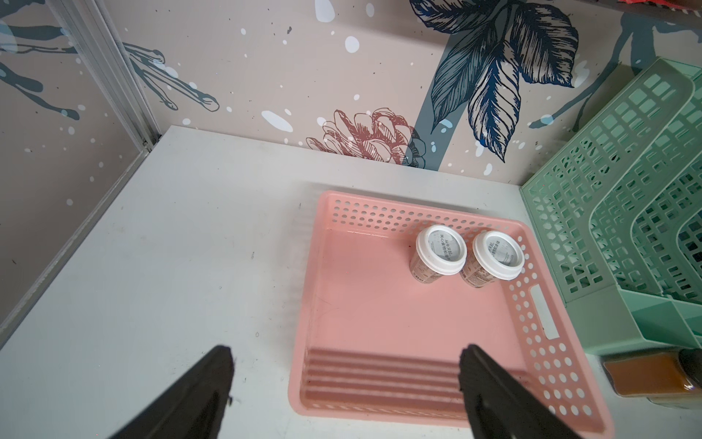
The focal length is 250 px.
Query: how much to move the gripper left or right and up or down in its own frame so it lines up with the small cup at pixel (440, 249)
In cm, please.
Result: Right: 13.7 centimetres, then down: 11.8 centimetres
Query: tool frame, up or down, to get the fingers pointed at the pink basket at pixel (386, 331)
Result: Down
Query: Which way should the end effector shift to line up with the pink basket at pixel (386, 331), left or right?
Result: Right
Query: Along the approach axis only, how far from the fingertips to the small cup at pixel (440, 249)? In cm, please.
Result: 23.8 centimetres
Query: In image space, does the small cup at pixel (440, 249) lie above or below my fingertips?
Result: Above
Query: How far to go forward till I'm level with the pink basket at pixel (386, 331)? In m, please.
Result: 0.180 metres
